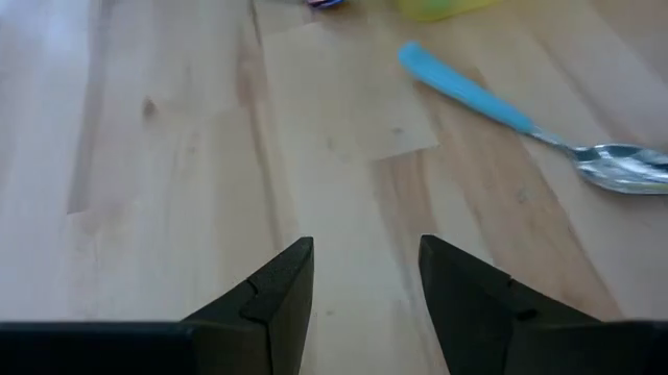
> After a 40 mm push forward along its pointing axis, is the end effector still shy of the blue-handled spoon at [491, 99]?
Yes
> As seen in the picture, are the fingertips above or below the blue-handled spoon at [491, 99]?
Below
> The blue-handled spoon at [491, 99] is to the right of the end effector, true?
Yes
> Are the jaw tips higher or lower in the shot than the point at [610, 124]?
Lower
